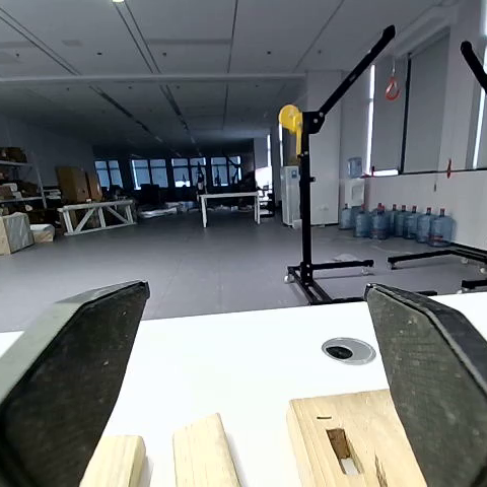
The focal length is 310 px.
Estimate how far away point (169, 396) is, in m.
0.293
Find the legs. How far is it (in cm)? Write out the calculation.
Pixel: (209, 450)
Edge pixels: (175, 465), (229, 449)
Size in the image = √((229 - 175)² + (465 - 449)²) = 56 px
True size ≈ 3.5 cm
Distance from the camera = focal length · true size / size in the image = 310 · 3.5 / 56 = 19.4 cm
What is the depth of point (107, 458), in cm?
20.5
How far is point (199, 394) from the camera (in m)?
0.295
